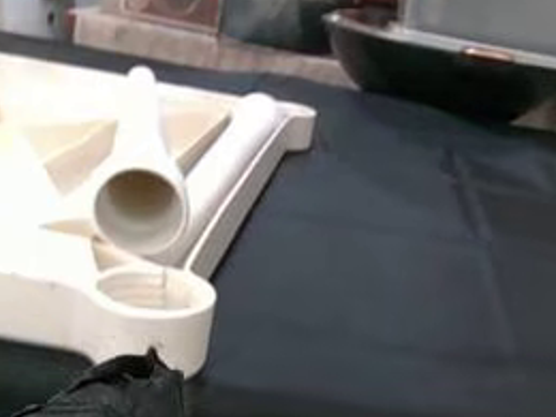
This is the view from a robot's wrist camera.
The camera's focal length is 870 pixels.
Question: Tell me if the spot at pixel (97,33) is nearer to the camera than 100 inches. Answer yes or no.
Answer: Yes

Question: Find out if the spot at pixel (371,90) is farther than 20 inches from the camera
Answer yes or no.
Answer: Yes

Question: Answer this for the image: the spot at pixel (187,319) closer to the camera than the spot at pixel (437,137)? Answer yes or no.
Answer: Yes

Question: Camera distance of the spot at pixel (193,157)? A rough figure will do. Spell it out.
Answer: Twenty-seven inches

